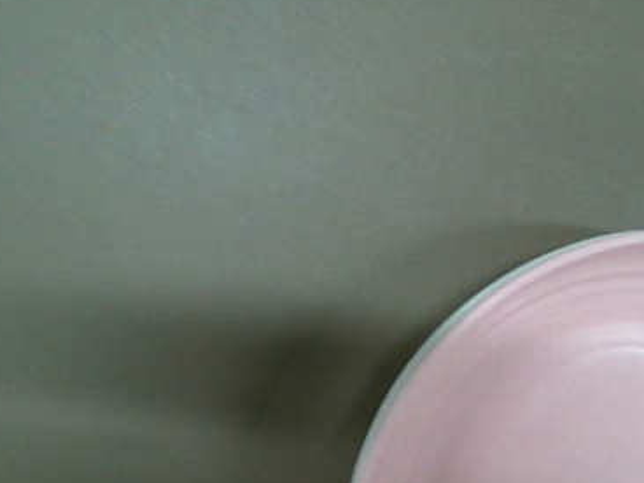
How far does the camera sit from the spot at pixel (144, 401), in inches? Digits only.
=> 8.4
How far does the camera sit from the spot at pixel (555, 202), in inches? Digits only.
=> 8.7
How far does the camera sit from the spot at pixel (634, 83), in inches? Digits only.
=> 8.8
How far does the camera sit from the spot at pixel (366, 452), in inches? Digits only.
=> 7.9
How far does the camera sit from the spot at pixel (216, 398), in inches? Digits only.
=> 8.5
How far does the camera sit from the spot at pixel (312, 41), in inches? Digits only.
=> 8.4
